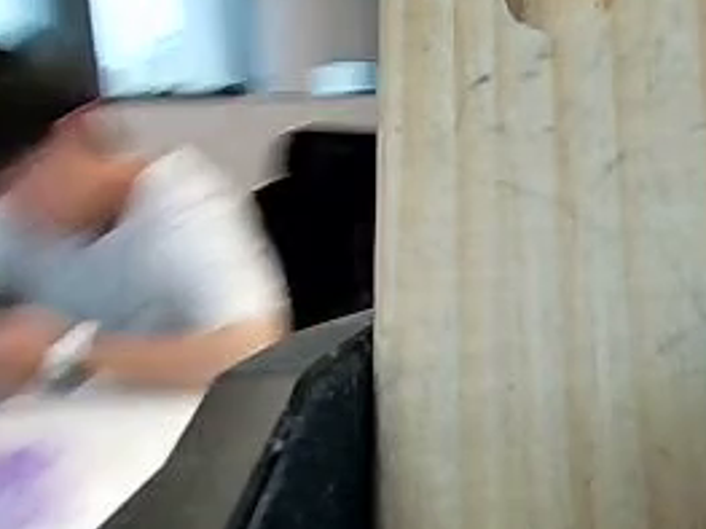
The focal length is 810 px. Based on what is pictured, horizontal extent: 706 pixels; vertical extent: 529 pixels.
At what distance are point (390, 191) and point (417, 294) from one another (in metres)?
0.011

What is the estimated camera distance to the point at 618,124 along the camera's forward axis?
0.078m

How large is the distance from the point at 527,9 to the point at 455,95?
0.012 metres

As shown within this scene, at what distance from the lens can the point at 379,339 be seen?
0.272 ft

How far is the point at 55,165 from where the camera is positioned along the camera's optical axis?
107.4 centimetres

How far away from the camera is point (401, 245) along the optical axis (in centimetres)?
8.3

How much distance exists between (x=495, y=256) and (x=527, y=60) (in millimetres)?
21

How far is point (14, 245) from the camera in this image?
1.191 meters

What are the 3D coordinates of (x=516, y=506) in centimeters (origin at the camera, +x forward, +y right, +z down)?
(7.4, 1.5, 2.3)

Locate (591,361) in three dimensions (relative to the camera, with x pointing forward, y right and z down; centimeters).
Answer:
(7.4, 2.2, 0.9)

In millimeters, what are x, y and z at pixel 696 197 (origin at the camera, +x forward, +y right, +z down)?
(74, 33, -7)

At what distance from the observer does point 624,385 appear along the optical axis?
0.073 meters

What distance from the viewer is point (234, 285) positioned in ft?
3.426

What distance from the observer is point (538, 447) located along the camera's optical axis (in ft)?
0.244

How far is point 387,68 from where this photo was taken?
0.089 metres
